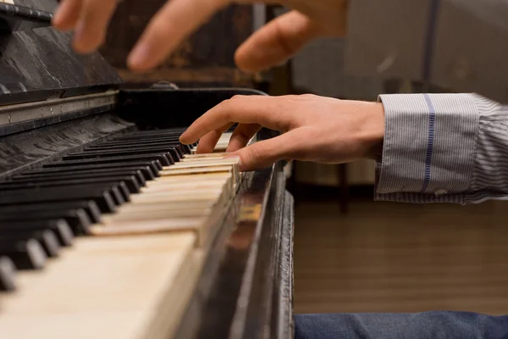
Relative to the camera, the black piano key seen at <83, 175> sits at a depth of 58 centimetres.
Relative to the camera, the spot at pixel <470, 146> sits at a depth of 73 centimetres.
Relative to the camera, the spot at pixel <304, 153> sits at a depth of 67 centimetres.
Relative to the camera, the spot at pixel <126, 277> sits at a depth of 42 centimetres.
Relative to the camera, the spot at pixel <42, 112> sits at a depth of 70 centimetres.
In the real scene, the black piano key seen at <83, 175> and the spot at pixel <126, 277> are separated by 17 centimetres, point to point.
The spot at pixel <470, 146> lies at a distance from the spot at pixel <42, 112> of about 37 centimetres.
